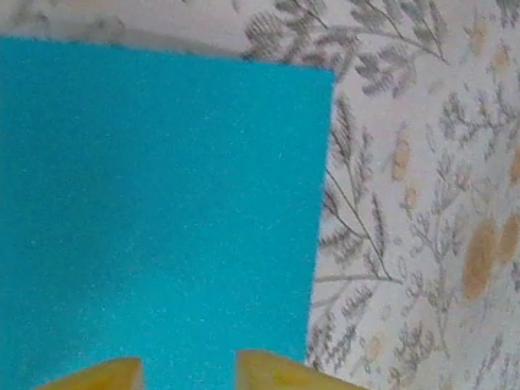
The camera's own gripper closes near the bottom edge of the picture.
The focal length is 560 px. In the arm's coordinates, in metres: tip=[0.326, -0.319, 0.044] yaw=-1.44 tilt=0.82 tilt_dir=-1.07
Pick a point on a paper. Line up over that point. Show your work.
Paper: at (153, 202)
Where the gripper would land: (110, 337)
Error right in the image ~ 0.010 m
Error up in the image ~ 0.026 m
Image right, in the arm's axes = (cos(yaw), sin(yaw)) = (cos(-1.44), sin(-1.44)) = (0.130, -0.991)
Image up, in the arm's axes = (-sin(yaw), cos(yaw)) = (0.991, 0.130)
Move = error right * image right + error up * image up = 0.010 * (0.130, -0.991) + 0.026 * (0.991, 0.130) = (0.027, -0.007) m
Target = tip + move = (0.326, -0.319) + (0.027, -0.007) = (0.353, -0.326) m
Distance to move = sqrt(0.027**2 + (-0.007)**2) = 0.028 m
Lined up before moving (within 0.02 m)? 0.028 >= 0.02, so no
